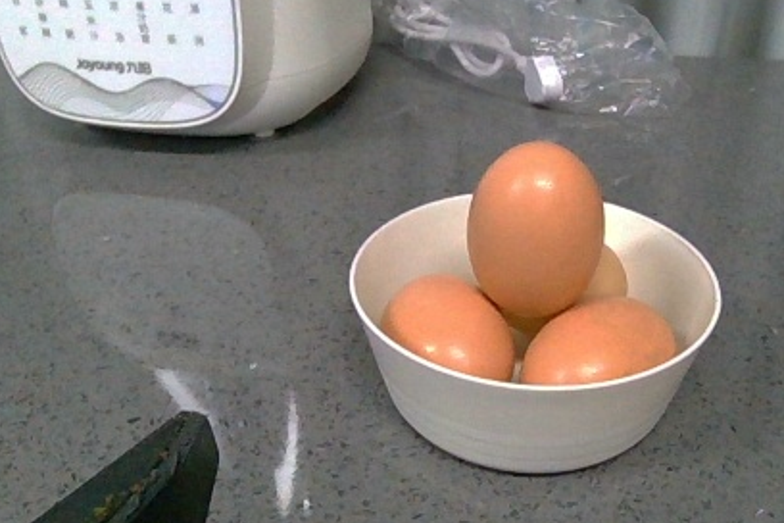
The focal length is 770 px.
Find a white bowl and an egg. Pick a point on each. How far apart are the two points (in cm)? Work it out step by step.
White bowl: pixel (537, 418), depth ≈ 21.4 cm
Egg: pixel (537, 227), depth ≈ 22.9 cm
Offset in the image plane ≈ 5.4 cm
Depth offset = 22.9 - 21.4 = 1.5 cm
Total distance = sqrt(offset in the image plane^2 + depth offset^2) = sqrt(5.4^2 + 1.5^2) = 5.6 cm
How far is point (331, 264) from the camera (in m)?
0.348
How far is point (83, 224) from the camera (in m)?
0.380
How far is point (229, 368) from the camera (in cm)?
28.3
